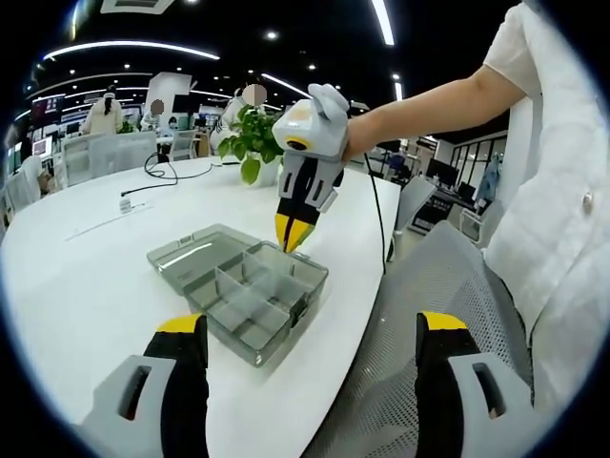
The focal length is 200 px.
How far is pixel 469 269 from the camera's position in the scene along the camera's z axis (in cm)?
18.9

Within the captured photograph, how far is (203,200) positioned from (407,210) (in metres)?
1.10

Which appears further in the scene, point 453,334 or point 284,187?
point 284,187

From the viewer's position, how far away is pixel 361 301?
30.1 centimetres

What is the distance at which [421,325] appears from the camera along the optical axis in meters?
0.09

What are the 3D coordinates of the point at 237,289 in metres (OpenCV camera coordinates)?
(-0.084, 0.071, 0.215)

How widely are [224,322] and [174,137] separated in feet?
9.96

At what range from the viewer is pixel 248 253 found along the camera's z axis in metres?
0.29

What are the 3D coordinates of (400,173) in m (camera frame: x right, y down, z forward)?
(2.361, -1.426, 4.713)

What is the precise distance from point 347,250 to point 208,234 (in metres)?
0.29

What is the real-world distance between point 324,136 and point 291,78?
18.006 feet

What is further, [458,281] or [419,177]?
[419,177]

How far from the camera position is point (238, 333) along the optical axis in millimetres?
204

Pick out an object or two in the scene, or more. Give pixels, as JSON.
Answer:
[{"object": "small round button", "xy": [588, 202]}]

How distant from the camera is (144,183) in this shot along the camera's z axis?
1.857ft

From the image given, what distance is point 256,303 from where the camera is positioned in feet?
0.67

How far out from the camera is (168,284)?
9.22 inches

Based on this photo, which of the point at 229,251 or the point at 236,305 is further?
the point at 229,251
